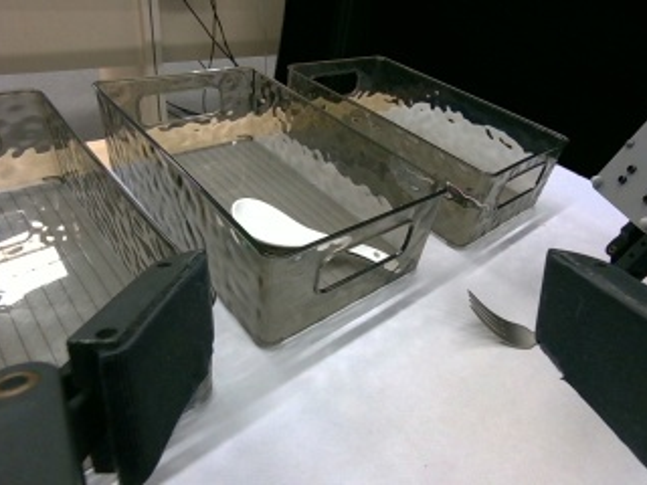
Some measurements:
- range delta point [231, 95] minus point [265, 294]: 207 millimetres
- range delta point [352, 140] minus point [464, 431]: 124 millimetres
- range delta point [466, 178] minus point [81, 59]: -968 millimetres
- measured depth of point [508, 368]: 283 millimetres
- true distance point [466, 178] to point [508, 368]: 150 millimetres
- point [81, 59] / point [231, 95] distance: 1135 millimetres
